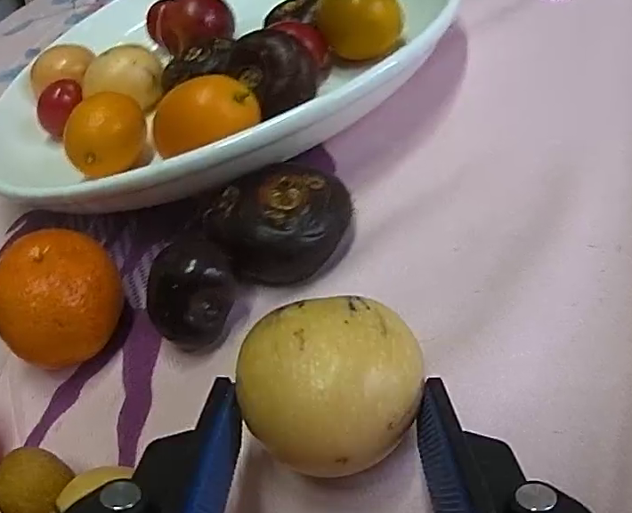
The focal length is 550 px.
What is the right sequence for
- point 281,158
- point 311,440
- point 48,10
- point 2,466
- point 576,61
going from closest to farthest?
point 311,440 < point 2,466 < point 281,158 < point 576,61 < point 48,10

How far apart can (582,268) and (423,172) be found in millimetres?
68

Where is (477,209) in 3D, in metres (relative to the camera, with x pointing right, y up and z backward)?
(0.053, 0.015, -0.173)

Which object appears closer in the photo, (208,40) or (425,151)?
(425,151)

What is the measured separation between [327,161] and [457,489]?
0.470 feet

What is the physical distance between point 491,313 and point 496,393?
0.98 inches

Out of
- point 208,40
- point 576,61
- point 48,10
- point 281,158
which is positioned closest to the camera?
point 281,158

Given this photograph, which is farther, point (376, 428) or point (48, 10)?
point (48, 10)

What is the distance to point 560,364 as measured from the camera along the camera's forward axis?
130mm

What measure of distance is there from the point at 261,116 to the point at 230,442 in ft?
0.418

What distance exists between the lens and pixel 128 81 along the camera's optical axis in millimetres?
242

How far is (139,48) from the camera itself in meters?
0.248

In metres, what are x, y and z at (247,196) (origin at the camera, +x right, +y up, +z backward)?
(-0.021, 0.019, -0.170)

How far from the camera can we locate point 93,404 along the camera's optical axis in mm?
162

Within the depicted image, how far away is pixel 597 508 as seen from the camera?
102 mm

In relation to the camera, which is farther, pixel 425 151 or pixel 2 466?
pixel 425 151

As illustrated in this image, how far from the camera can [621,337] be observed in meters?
0.128

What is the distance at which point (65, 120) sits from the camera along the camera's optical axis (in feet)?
0.827

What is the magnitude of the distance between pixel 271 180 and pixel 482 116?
90 millimetres

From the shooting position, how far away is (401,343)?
113mm

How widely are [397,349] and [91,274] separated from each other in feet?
0.329

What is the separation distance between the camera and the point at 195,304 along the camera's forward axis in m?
0.155

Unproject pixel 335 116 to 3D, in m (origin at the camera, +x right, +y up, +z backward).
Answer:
(0.006, 0.046, -0.175)
